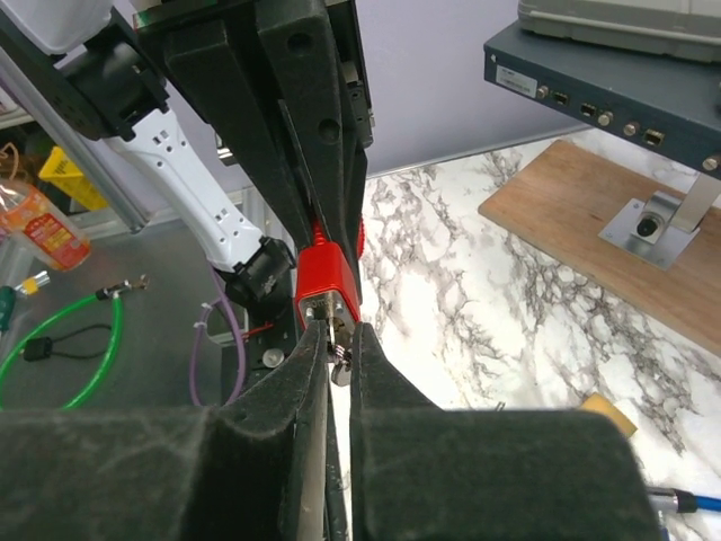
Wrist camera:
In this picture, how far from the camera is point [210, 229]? 507 mm
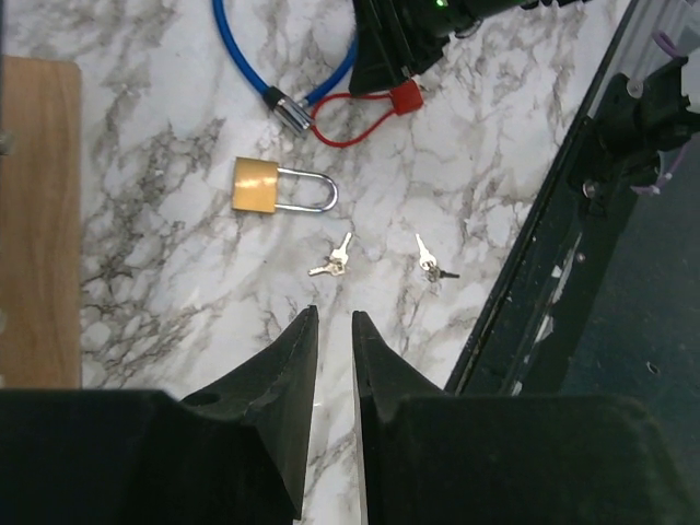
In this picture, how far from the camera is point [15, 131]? 400 mm
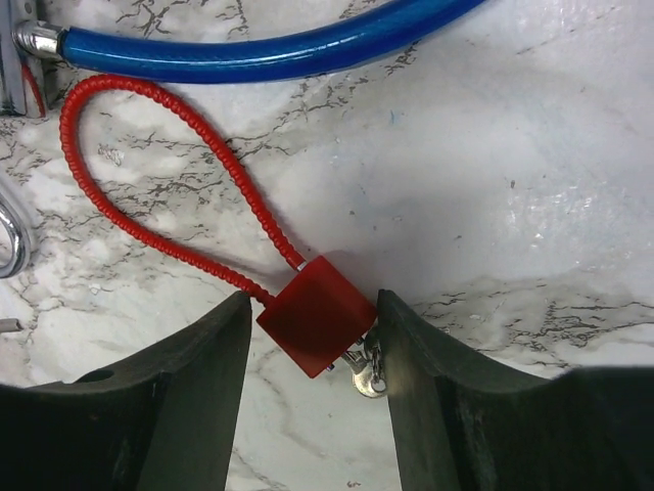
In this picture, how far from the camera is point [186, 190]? 156 mm
